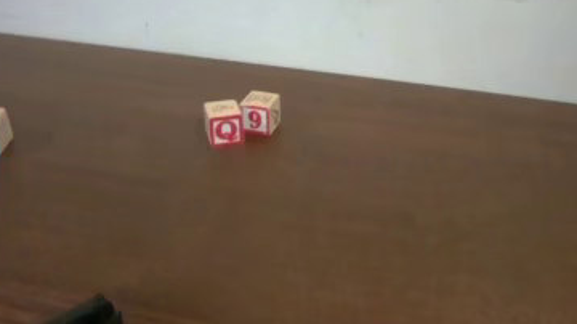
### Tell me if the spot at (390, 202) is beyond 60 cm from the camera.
no

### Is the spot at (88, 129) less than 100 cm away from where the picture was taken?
yes

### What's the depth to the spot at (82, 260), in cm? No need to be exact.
36 cm

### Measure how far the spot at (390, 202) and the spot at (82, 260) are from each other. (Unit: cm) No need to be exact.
22 cm

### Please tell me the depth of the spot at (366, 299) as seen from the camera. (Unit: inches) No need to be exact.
13 in

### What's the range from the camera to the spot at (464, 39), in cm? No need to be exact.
55 cm

